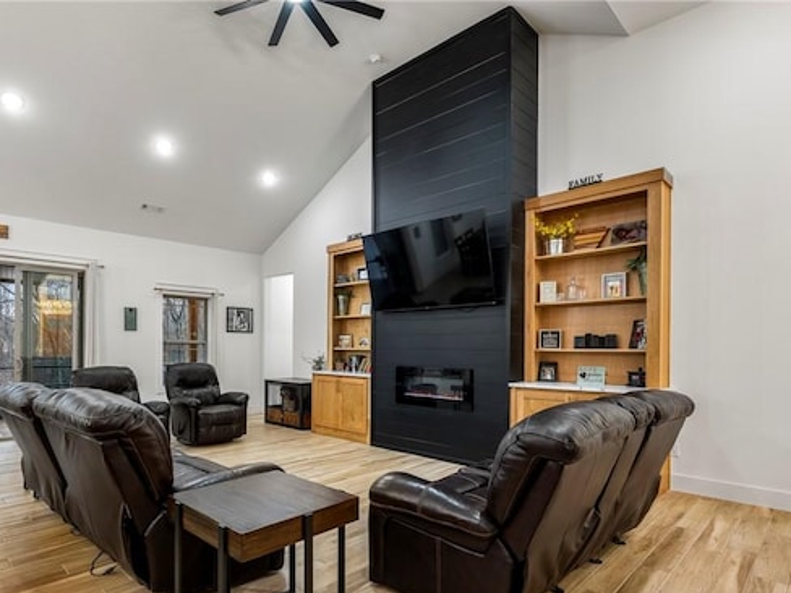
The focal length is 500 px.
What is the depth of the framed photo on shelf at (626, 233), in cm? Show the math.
Edges: (609, 234), (647, 230)
Physical size ≈ 33.2 cm
Apparent size = sqrt((647 - 609)^2 + (234 - 230)^2) = 38 px
Depth = focal length * physical size / apparent size = 500 * 33.2 / 38 = 436.8 cm
